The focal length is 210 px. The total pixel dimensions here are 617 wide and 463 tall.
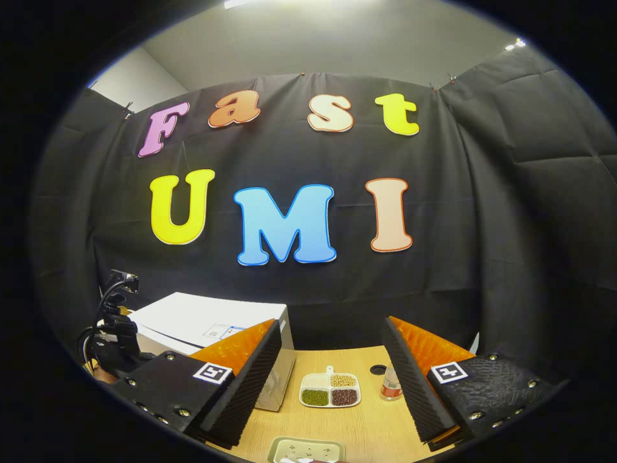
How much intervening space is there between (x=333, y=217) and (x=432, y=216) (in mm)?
358

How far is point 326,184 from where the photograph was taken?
0.652 m

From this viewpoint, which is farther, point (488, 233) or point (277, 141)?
point (277, 141)

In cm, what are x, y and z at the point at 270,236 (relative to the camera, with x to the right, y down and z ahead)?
(-12.1, 1.7, 64.6)

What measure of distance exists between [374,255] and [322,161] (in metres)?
0.397

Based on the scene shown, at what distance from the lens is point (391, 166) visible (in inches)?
25.57

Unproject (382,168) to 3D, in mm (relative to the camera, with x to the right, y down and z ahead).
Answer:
(254, -252, 650)

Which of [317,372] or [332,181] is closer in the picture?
[317,372]

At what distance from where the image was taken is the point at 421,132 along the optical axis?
648mm

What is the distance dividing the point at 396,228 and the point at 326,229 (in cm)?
23.8

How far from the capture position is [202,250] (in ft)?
2.110

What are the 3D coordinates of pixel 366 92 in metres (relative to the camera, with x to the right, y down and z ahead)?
(0.227, -0.690, 0.668)

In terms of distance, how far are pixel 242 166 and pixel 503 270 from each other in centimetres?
92.4

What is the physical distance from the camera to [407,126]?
653 mm

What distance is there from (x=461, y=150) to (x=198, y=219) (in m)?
1.020

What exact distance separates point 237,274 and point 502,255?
85.0 cm

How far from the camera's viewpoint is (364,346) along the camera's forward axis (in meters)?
0.632

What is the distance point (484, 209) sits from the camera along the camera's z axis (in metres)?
0.469

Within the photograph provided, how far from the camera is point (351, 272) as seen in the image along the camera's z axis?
0.642 metres

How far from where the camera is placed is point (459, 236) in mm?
574
